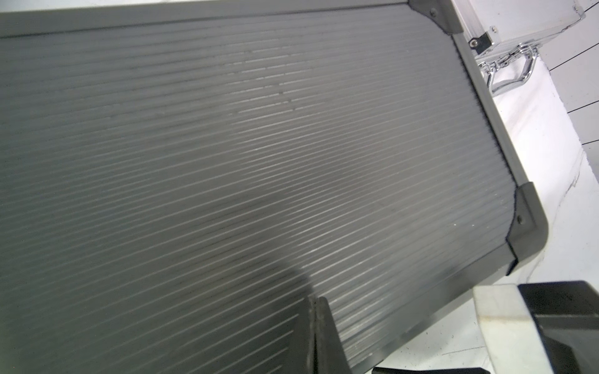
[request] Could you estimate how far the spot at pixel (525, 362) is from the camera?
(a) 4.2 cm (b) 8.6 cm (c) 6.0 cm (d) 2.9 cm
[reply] b
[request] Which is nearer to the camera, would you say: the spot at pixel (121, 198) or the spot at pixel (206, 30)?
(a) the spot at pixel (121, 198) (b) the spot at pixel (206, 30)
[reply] a
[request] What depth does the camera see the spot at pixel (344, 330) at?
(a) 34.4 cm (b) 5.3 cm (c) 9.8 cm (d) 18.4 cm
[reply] c
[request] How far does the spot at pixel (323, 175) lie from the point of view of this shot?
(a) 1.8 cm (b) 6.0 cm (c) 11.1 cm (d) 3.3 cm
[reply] c
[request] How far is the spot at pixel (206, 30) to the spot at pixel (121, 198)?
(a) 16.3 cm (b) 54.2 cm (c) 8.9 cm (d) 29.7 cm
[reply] c
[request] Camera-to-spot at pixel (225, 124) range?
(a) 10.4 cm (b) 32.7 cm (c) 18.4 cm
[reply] a
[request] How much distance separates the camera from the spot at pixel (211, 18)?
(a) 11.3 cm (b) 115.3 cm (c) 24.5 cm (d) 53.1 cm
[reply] a
